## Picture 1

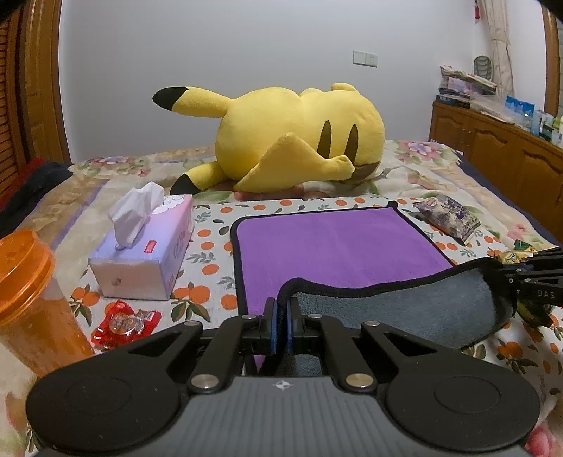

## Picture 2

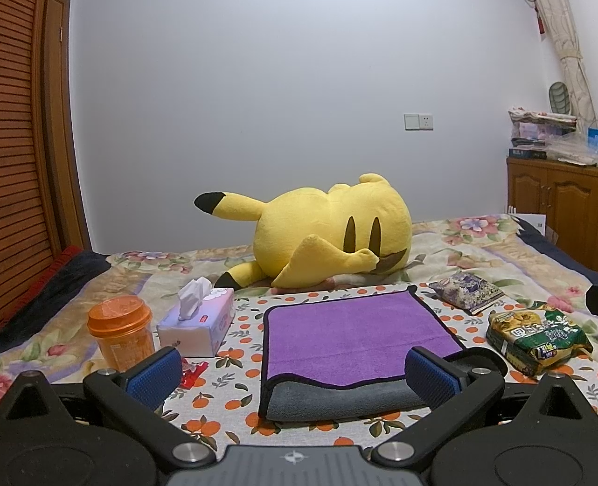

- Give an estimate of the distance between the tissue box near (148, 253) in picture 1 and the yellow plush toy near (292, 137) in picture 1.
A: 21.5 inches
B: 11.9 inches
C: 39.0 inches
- B
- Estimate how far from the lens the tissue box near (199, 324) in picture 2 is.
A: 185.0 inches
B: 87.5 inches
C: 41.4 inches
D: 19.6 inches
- D
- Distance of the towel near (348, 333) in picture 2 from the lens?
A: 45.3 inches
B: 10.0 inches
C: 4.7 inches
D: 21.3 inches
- D
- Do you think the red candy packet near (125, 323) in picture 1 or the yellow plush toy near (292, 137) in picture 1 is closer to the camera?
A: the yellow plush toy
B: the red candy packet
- B
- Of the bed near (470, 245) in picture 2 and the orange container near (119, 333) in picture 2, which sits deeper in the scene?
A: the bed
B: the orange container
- A
